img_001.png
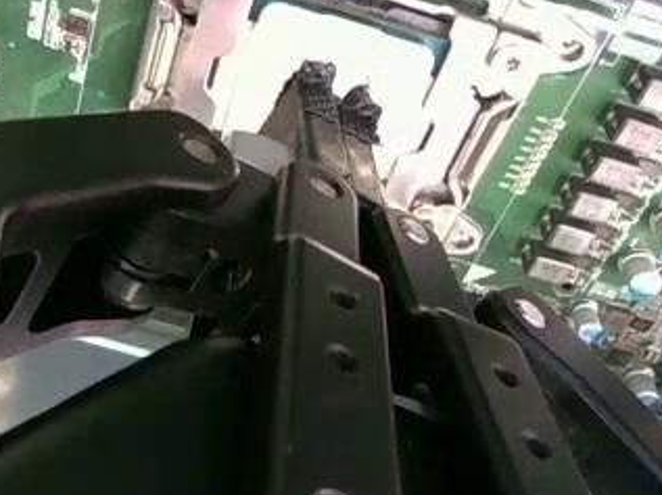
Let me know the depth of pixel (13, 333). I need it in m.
0.093
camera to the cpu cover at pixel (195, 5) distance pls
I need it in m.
0.173
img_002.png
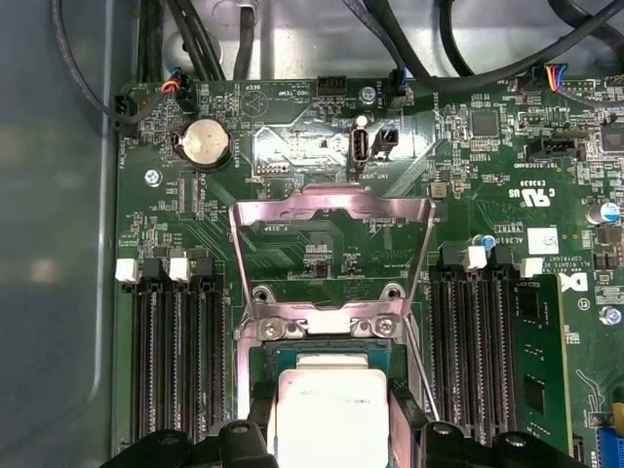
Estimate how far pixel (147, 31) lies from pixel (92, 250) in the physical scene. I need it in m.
0.114
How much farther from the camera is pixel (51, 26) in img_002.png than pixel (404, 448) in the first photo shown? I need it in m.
0.042
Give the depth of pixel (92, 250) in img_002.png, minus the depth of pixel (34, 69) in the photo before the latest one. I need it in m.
-0.033
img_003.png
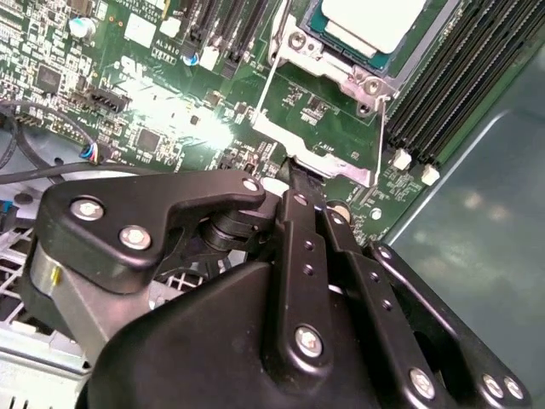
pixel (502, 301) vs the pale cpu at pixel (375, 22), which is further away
pixel (502, 301)
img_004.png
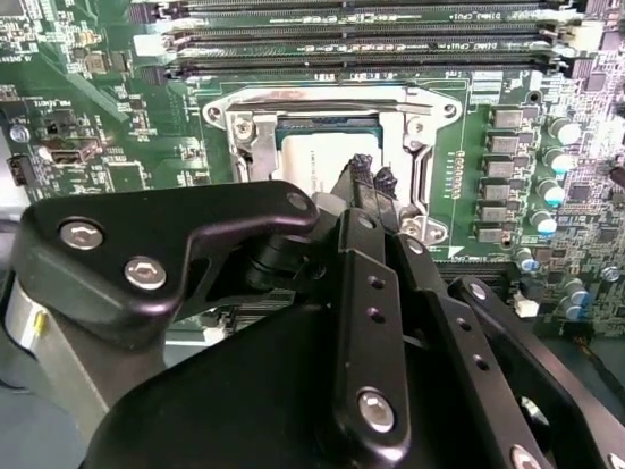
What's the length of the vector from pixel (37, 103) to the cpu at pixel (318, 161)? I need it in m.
0.120
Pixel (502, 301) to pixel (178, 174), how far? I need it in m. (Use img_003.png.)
0.191
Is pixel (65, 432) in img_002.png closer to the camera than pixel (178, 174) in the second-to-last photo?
no
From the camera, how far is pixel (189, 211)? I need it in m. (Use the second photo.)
0.167
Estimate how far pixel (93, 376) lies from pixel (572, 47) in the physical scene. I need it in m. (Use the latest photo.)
0.164
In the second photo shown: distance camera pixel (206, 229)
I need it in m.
0.166
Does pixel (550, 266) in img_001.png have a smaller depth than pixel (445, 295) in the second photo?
no
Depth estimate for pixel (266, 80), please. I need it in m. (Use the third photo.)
0.181
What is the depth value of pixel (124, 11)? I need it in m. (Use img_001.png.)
0.177
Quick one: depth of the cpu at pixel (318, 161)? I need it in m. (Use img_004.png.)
0.181
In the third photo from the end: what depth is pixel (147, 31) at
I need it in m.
0.190
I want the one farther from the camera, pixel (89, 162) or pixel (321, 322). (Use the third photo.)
pixel (89, 162)
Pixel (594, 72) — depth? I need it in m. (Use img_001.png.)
0.185
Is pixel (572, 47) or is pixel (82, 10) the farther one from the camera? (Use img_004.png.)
pixel (82, 10)
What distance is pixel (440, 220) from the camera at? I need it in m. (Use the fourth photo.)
0.198
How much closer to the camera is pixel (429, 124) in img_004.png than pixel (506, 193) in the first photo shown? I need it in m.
0.033
